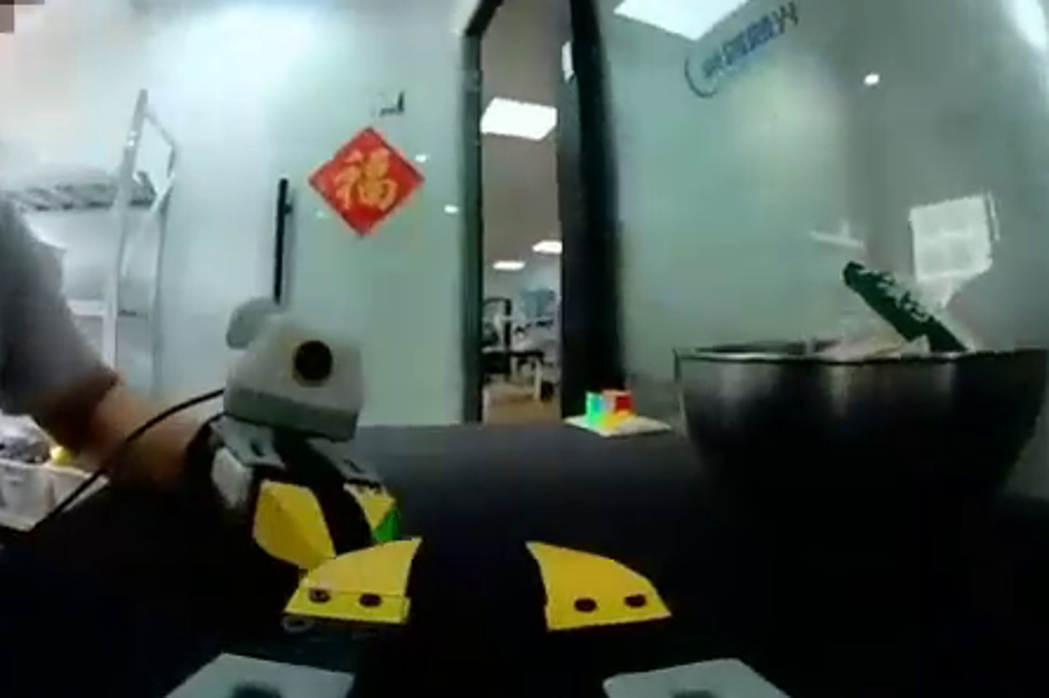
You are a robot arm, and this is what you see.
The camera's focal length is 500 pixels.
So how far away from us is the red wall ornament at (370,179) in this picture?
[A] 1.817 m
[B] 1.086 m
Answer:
[A] 1.817 m
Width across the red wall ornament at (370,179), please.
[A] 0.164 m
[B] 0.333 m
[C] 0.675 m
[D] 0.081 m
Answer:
[B] 0.333 m
